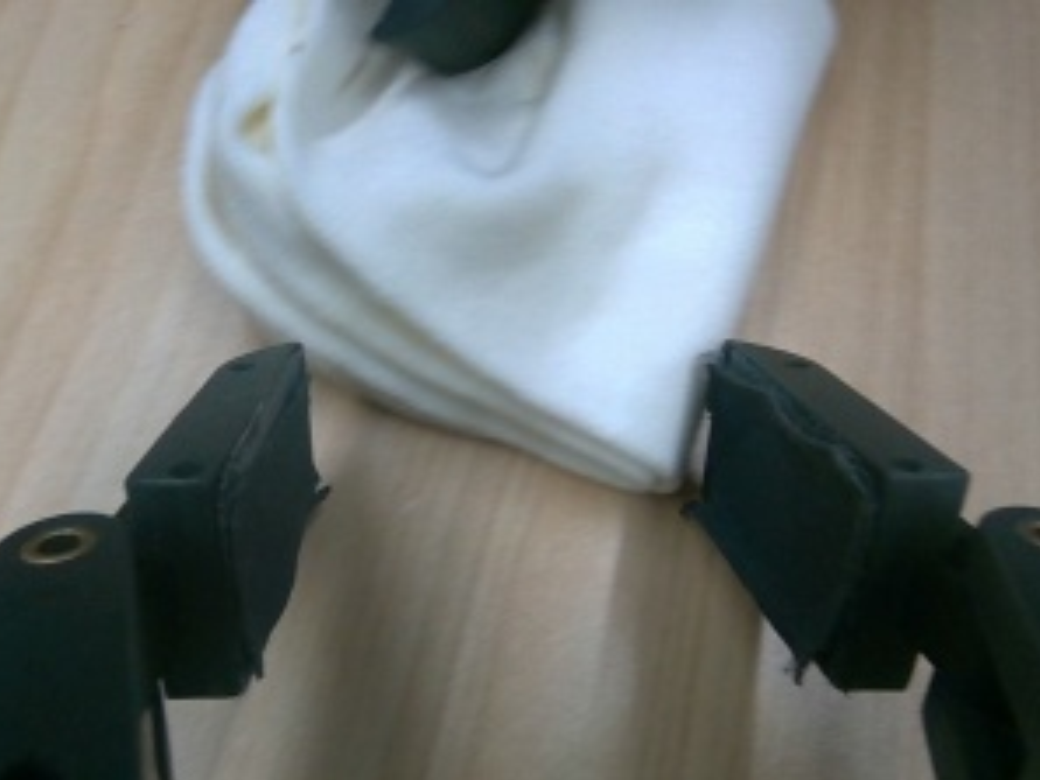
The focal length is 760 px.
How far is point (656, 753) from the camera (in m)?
0.094
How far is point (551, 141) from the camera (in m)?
0.089
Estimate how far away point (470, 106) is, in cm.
9.3
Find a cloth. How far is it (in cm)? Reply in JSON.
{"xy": [491, 225], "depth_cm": 8.8}
